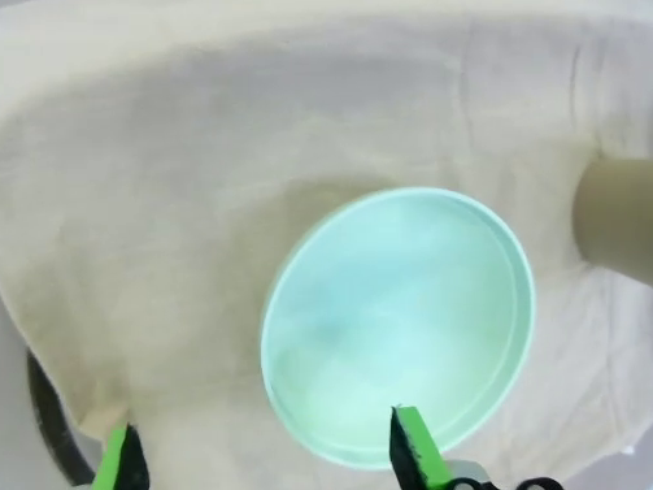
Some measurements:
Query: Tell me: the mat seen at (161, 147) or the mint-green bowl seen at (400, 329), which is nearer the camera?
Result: The mat
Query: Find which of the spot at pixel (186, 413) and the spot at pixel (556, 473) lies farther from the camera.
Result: The spot at pixel (556, 473)
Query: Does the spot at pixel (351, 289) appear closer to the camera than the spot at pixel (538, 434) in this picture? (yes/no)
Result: Yes
